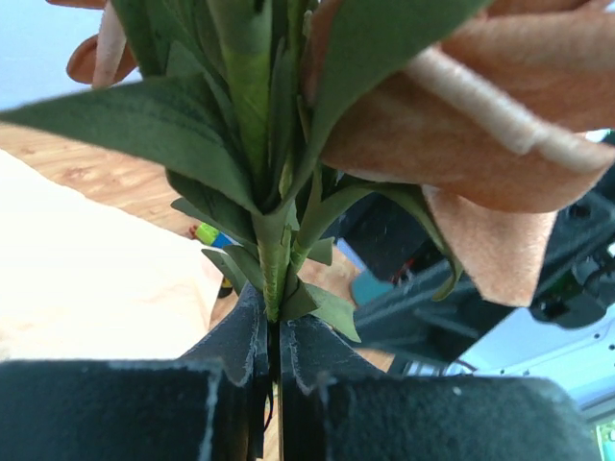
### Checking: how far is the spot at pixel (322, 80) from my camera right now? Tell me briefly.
Relative to the camera, the spot at pixel (322, 80) sits at a depth of 2.7 in.

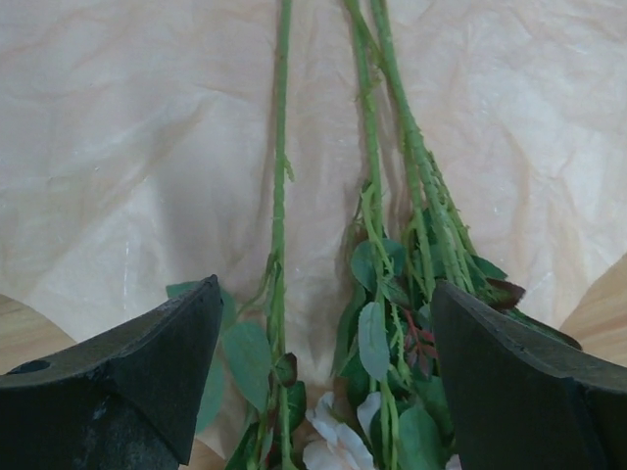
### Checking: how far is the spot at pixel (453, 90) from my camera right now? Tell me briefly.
Relative to the camera, the spot at pixel (453, 90) sits at a depth of 9.8 in.

